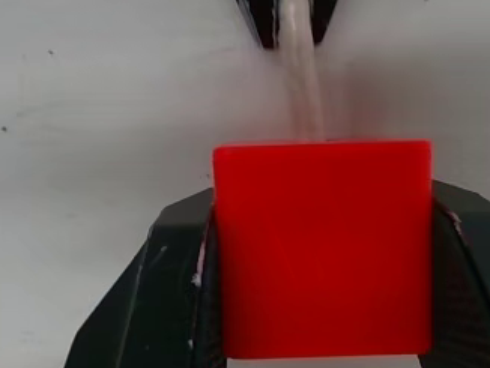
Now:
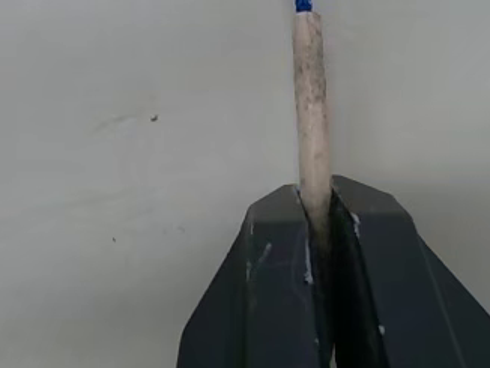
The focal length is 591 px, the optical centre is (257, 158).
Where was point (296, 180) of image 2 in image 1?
moved
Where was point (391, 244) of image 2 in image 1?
on the gripper
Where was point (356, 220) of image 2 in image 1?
on the gripper
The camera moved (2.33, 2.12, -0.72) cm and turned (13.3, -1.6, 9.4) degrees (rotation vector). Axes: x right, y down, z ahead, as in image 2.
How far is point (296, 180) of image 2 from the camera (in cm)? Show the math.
In image 1: it moved, so can't triangulate
Estimated depth ≈ 10.0 cm
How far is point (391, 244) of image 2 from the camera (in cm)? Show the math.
In image 1: it moves with the camera, so can't triangulate
Estimated depth ≈ 7.2 cm
